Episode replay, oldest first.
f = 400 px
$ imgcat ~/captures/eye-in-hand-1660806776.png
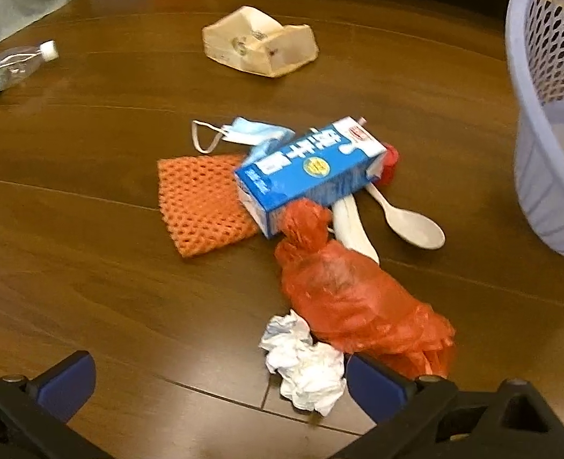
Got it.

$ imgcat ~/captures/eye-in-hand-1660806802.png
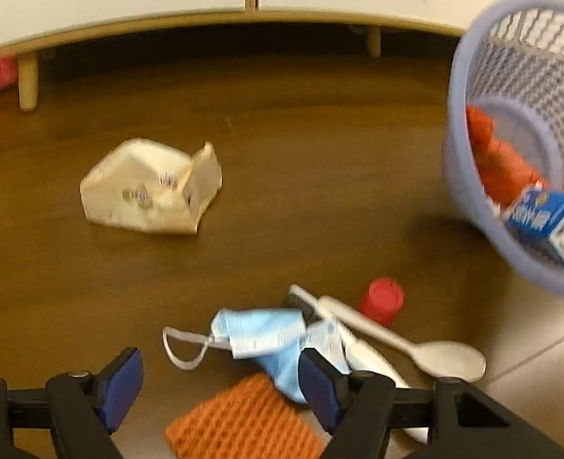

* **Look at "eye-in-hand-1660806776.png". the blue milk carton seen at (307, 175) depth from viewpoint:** 30.9 centimeters
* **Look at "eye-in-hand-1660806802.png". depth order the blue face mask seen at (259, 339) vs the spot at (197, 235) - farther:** the spot at (197, 235)
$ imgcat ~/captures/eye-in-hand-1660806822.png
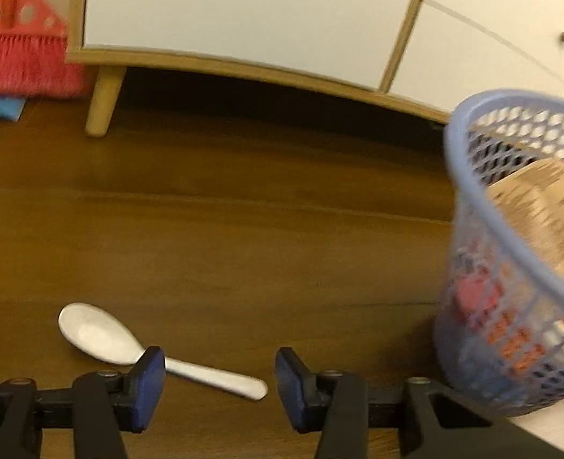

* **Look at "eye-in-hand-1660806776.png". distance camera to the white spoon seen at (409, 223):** 34.3 centimeters
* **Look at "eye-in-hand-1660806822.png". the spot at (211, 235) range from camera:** 39.0 centimeters
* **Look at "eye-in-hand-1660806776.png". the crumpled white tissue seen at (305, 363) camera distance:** 25.4 centimeters
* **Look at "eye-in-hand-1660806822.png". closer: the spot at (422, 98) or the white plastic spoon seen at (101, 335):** the white plastic spoon seen at (101, 335)
